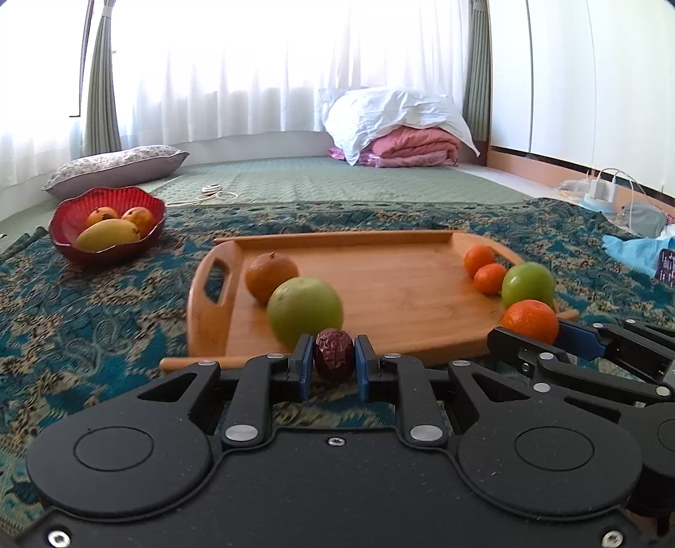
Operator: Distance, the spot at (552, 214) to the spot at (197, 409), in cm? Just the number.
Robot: 90.8
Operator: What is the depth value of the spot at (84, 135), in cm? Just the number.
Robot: 113.3
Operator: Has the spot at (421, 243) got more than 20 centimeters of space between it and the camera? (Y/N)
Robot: Y
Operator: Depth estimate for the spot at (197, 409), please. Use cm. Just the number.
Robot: 6.9
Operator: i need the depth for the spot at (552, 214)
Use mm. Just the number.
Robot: 704
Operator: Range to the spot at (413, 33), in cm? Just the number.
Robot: 144.2
